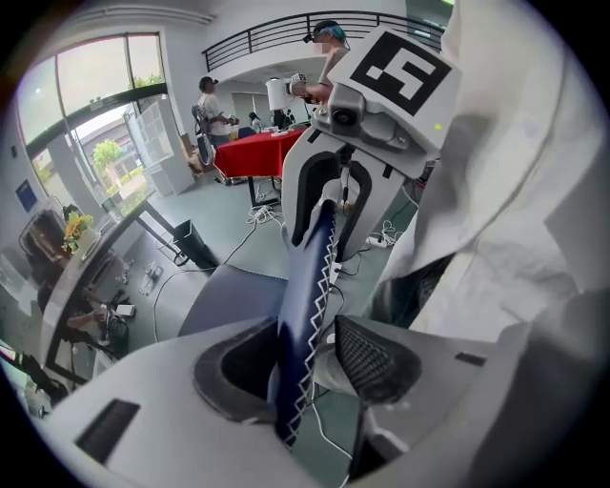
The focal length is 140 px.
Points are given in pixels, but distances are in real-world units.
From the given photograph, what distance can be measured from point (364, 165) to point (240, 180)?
2699 millimetres

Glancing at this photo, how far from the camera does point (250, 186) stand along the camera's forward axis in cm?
142.2

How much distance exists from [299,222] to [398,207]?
187.3cm

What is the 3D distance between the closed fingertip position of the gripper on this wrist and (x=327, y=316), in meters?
0.843

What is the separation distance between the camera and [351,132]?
0.095m

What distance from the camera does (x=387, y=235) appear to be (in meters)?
1.252

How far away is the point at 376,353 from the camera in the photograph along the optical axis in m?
0.062

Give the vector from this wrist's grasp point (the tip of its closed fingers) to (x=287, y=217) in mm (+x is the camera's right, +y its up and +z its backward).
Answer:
(-27, 78, -25)

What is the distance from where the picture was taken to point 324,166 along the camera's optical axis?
125mm

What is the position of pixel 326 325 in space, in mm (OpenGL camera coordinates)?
(116, -501, -807)

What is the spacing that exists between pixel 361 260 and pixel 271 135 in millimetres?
1315

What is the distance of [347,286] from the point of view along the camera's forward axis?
0.966 meters

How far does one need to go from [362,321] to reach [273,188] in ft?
6.819

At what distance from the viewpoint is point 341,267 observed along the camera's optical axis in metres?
1.066

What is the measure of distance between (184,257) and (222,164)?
0.992 m

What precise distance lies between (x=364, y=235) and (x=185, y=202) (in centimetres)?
296.2

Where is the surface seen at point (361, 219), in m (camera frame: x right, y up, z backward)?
(0.046, 0.020, -0.116)

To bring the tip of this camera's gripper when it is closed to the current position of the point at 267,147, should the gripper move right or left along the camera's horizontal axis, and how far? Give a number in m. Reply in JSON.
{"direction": "left", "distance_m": 0.309}

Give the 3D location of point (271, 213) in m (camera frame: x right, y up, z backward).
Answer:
(-0.397, 0.338, -1.529)

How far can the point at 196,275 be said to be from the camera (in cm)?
104.9

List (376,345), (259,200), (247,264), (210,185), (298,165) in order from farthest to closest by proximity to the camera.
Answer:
(210,185)
(259,200)
(247,264)
(298,165)
(376,345)

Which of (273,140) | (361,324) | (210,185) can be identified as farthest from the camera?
(210,185)

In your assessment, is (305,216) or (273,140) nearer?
(305,216)

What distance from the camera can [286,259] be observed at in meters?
1.140

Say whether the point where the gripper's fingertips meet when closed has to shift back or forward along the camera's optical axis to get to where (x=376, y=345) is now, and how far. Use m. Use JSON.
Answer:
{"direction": "back", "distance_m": 0.047}

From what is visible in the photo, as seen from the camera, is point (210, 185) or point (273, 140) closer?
point (273, 140)

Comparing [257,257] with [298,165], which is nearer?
[298,165]
